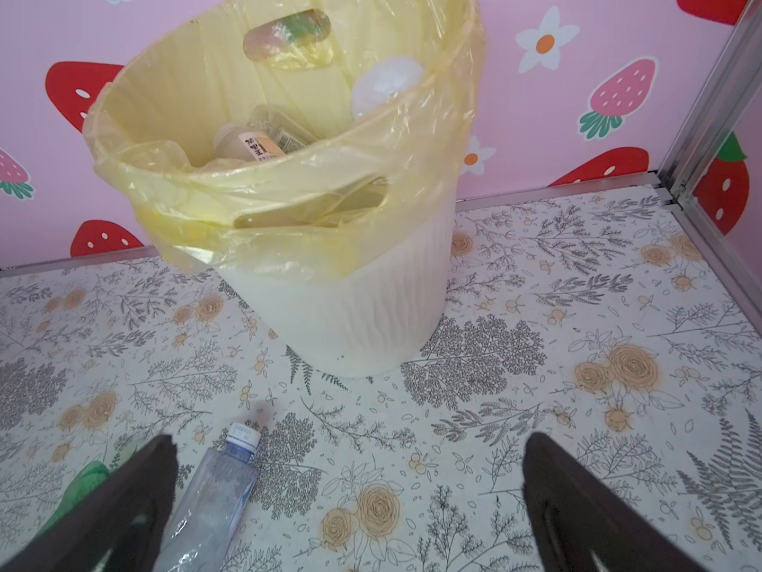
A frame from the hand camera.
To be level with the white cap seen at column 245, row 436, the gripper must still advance 0.179 m.
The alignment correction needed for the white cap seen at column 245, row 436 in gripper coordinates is 0.101 m to the left and 0.224 m down.
